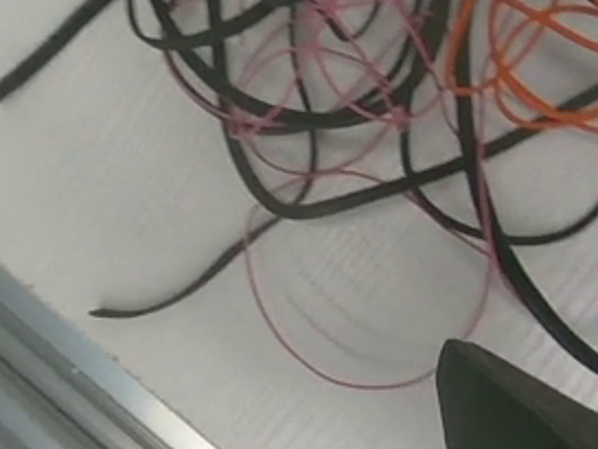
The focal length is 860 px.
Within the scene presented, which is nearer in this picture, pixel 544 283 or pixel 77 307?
pixel 544 283

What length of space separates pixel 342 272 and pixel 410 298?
0.025 meters

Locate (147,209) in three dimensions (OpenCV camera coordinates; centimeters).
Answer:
(-5.7, -0.6, 32.0)

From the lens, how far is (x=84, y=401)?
0.323 metres

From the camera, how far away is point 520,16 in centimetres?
29.9

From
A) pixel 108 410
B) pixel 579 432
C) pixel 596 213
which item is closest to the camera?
pixel 579 432

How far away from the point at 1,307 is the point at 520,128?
0.673ft

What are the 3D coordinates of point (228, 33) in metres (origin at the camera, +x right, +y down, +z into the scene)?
(-0.023, -0.061, 0.277)

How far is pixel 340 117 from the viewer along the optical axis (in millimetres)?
303

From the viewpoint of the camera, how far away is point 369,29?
0.306m

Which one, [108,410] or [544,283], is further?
[108,410]

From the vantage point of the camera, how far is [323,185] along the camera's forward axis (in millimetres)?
307

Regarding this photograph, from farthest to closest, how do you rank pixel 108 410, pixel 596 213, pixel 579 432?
pixel 108 410 > pixel 596 213 > pixel 579 432

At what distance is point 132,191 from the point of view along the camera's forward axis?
1.054 feet

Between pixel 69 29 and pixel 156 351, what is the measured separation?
0.128 meters

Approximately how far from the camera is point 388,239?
305 millimetres

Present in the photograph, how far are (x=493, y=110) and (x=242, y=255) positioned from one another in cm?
10.1

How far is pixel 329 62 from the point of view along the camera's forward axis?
1.012 feet

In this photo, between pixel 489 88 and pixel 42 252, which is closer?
pixel 489 88

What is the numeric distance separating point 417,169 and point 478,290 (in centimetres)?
4.6

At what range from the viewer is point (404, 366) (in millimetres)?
303

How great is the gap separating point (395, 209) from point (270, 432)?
0.093m

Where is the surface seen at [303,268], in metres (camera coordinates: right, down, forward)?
(0.001, 0.016, 0.310)
